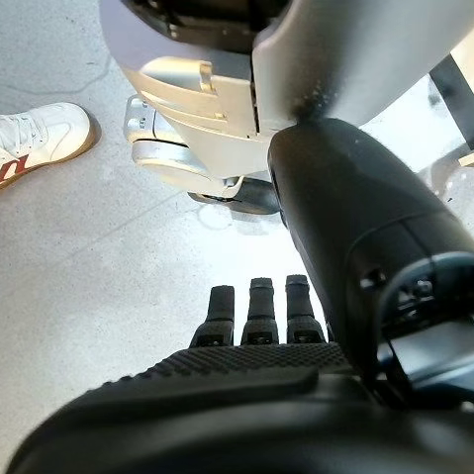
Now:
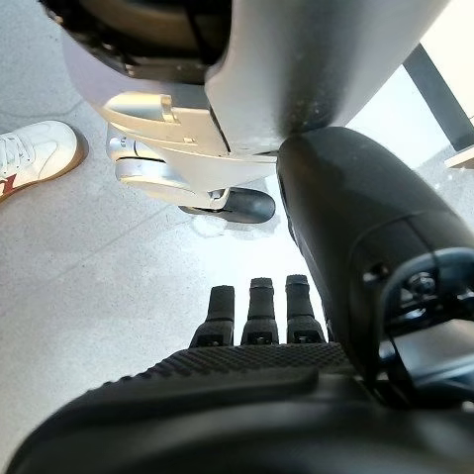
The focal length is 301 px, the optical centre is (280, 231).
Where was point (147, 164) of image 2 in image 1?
[165, 147]
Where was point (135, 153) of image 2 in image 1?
[153, 135]
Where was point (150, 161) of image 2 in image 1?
[168, 144]
